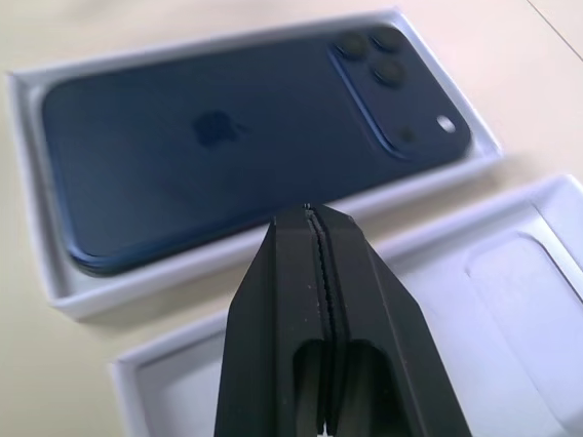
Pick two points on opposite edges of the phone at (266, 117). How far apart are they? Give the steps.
Real size ≈ 15.5 cm
Edges: (55, 188), (425, 65)
Apparent size = √((425 - 55)² + (188 - 65)²) = 390 px
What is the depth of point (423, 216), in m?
0.159
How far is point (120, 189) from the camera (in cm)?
13.2
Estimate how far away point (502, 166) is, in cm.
17.4
